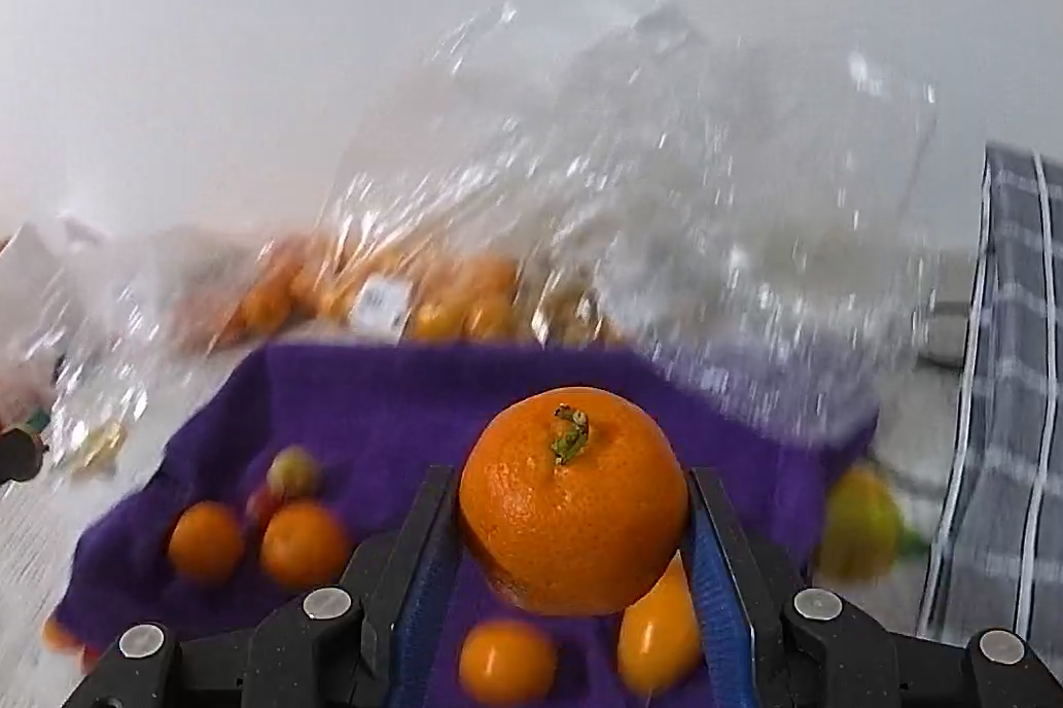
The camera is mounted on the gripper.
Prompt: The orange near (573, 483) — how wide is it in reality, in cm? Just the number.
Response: 4.0

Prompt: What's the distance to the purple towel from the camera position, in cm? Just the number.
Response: 35.9

